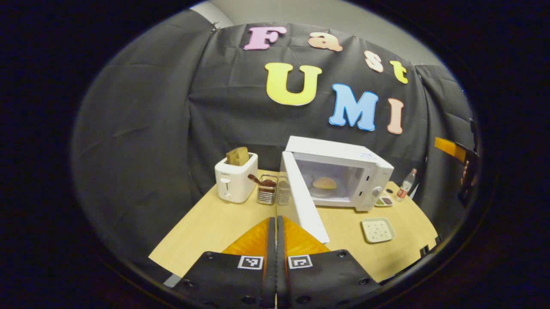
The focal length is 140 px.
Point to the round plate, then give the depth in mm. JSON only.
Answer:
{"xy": [323, 192], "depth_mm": 605}

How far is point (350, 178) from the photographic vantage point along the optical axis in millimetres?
579

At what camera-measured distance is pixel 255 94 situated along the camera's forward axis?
728mm

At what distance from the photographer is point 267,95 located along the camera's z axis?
2.401 feet

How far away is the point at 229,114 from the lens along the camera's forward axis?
76.3cm

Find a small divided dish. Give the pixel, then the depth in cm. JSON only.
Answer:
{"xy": [384, 201], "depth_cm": 53.9}

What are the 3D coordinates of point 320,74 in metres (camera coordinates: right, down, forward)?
(0.285, -0.598, 0.684)

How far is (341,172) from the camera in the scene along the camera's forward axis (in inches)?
26.22

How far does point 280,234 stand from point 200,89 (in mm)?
958

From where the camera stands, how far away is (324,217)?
0.488 metres

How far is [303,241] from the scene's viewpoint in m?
0.087

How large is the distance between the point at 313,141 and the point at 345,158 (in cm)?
21.6

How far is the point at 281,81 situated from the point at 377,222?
98.2 centimetres

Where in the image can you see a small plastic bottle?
[406, 185]

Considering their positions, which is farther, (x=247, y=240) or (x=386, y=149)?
(x=386, y=149)

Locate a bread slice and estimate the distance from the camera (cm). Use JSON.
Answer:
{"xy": [237, 156], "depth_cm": 54.2}

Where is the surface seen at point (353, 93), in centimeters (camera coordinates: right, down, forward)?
(51.5, -48.1, 70.3)

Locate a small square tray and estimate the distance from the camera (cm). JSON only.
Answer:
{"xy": [378, 229], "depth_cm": 36.8}

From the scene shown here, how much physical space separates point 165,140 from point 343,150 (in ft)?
2.952

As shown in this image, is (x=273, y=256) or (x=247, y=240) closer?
(x=273, y=256)

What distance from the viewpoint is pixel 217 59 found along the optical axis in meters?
0.629
